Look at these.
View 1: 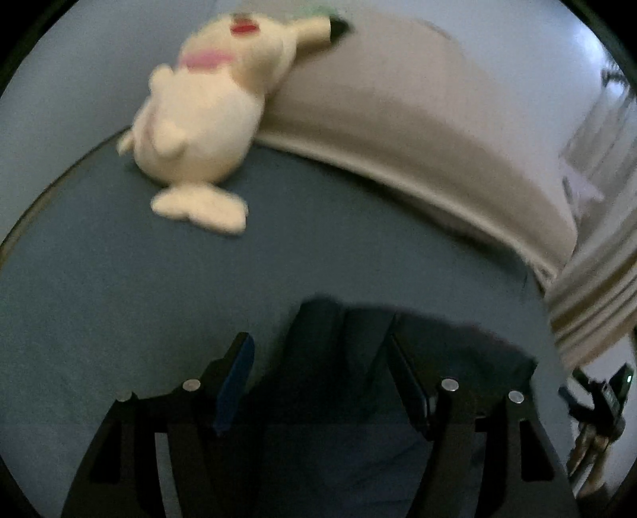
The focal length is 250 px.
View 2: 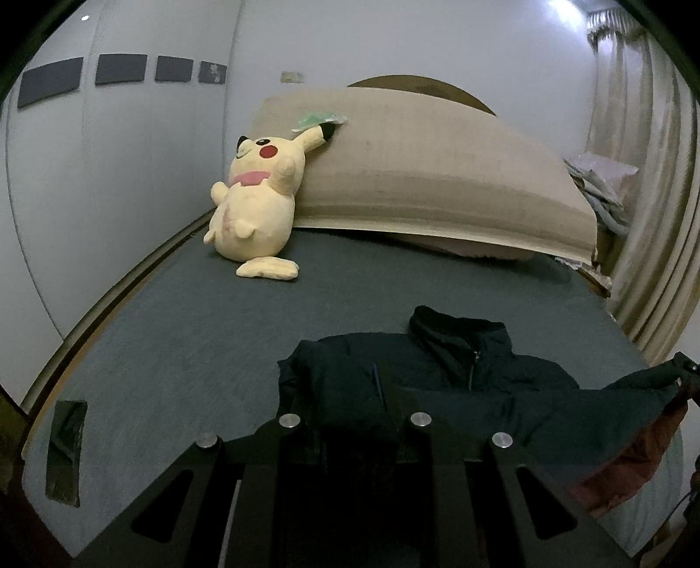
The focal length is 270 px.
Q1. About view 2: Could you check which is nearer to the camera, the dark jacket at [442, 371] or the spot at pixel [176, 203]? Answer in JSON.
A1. {"result": "dark jacket at [442, 371]"}

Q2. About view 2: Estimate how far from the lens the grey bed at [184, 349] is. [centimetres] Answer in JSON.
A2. {"result_cm": 33}

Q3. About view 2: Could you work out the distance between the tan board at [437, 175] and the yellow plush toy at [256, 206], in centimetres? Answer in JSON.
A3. {"result_cm": 46}

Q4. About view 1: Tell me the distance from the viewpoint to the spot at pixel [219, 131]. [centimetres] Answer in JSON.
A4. {"result_cm": 22}

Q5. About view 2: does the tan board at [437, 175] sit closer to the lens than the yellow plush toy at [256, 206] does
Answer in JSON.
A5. {"result": false}

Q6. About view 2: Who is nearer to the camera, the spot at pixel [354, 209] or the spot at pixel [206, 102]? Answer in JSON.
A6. {"result": "spot at pixel [354, 209]"}

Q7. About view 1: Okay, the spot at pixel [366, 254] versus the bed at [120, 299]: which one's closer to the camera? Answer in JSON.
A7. {"result": "bed at [120, 299]"}

